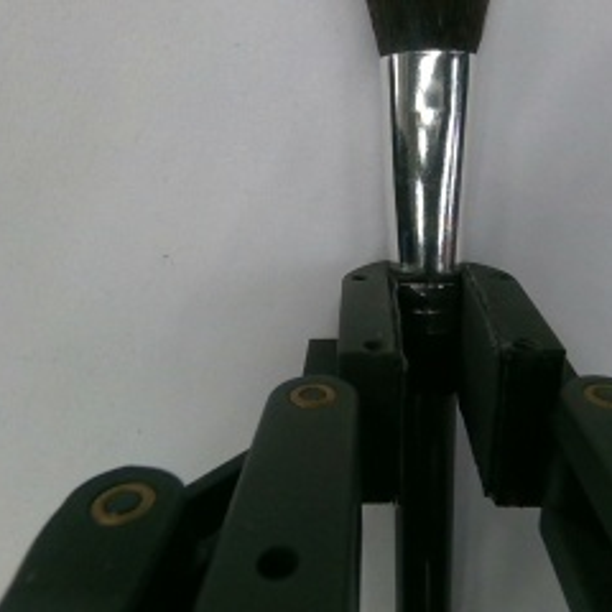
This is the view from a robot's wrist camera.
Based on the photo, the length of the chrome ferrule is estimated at 1.3 inches.
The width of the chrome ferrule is 0.4 inches.
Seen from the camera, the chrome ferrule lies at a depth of 3.1 inches.
